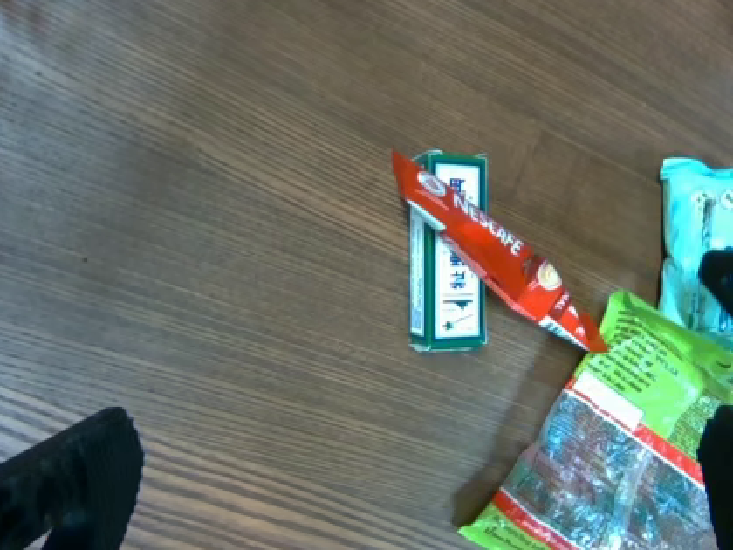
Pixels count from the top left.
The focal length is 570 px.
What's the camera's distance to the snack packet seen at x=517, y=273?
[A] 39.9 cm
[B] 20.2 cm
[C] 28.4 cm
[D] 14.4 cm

C

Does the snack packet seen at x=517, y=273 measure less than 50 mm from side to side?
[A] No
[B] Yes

B

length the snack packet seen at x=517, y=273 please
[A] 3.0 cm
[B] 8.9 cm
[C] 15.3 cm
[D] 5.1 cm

C

